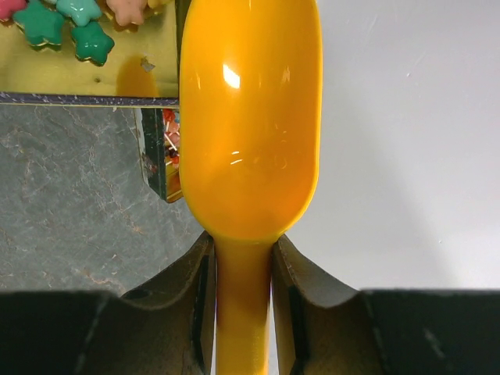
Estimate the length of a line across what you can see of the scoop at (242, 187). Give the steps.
Actual size ≈ 5.3 cm
Edge pixels: (181, 187), (315, 187)
Size in the image = 315 − 181 = 134 px
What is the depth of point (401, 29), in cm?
45.7
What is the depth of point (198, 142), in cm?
11.4
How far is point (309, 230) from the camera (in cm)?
76.3
